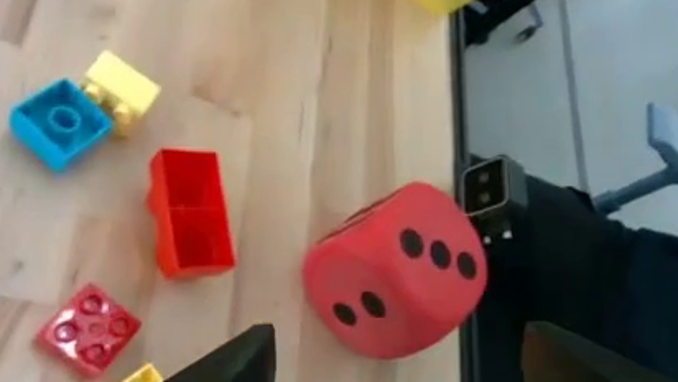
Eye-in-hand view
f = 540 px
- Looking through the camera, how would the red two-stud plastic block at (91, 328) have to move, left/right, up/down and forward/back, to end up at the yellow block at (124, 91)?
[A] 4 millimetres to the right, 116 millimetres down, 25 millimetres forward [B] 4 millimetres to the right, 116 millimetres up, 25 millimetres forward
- B
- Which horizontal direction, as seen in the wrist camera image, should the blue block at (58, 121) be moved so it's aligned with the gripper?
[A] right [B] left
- A
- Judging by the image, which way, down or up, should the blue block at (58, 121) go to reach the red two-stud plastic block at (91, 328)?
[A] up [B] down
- B
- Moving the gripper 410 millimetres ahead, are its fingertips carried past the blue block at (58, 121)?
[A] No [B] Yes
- B
